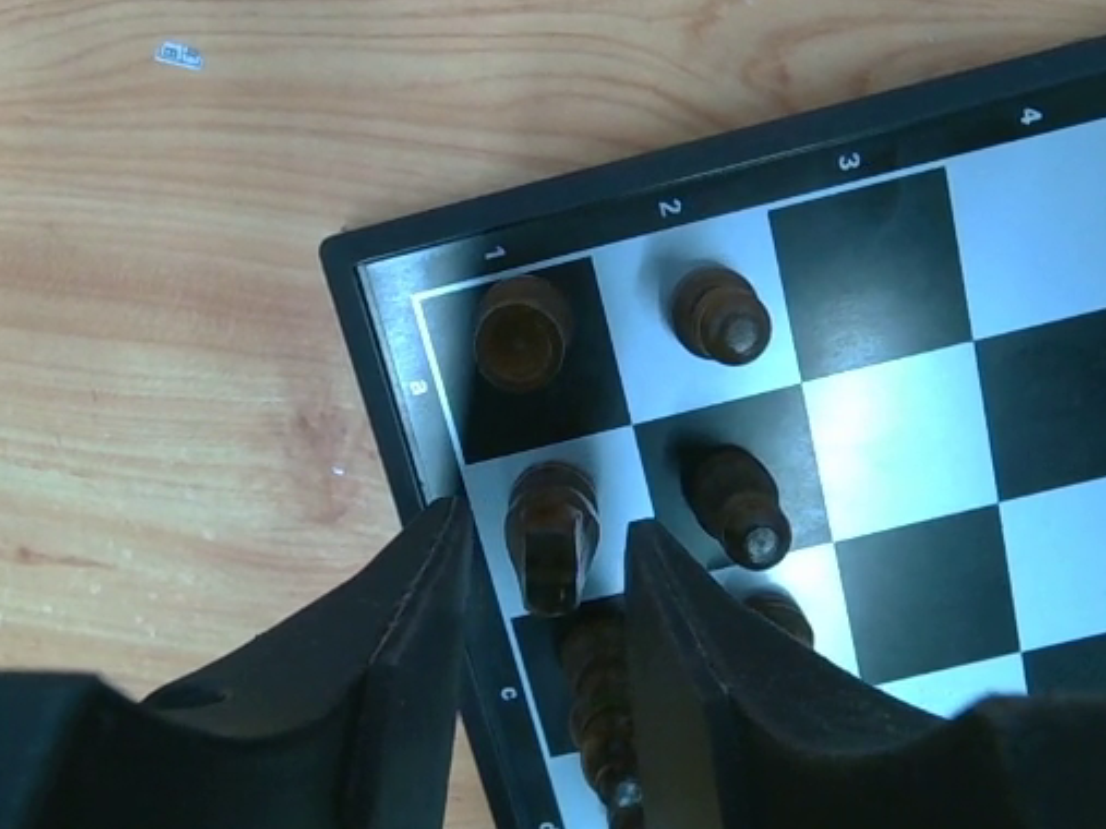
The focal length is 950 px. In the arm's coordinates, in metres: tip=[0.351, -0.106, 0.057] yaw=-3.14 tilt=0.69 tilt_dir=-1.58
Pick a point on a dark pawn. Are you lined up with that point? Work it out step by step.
Dark pawn: at (720, 319)
Spot straight below the gripper: (544, 525)
Gap right in the picture ≈ 0.027 m
Gap up in the picture ≈ 0.034 m
Picture right, in the arm's axes = (cos(yaw), sin(yaw)) = (cos(-3.14), sin(-3.14)) = (-1.000, -0.002)
Picture up, in the arm's axes = (-sin(yaw), cos(yaw)) = (0.002, -1.000)
Move = gap right · picture right + gap up · picture up = 0.027 · (-1.000, -0.002) + 0.034 · (0.002, -1.000) = (-0.027, -0.034) m
Target = tip + move = (0.351, -0.106) + (-0.027, -0.034) = (0.324, -0.140) m
Length of the move = √((-0.027)² + (-0.034)²) = 0.043 m
Lined up (within 0.02 m)? 0.043 ≥ 0.02, so no
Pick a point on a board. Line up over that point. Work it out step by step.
Board: at (1087, 406)
Spot straight below the gripper: (544, 525)
Gap right in the picture ≈ 0.099 m
Gap up in the picture ≈ 0.017 m
Picture right, in the arm's axes = (cos(yaw), sin(yaw)) = (cos(-3.14), sin(-3.14)) = (-1.000, -0.002)
Picture up, in the arm's axes = (-sin(yaw), cos(yaw)) = (0.002, -1.000)
Move = gap right · picture right + gap up · picture up = 0.099 · (-1.000, -0.002) + 0.017 · (0.002, -1.000) = (-0.099, -0.017) m
Target = tip + move = (0.351, -0.106) + (-0.099, -0.017) = (0.252, -0.123) m
Length of the move = √((-0.099)² + (-0.017)²) = 0.100 m
Lined up already (within 0.02 m)? 0.100 ≥ 0.02, so no
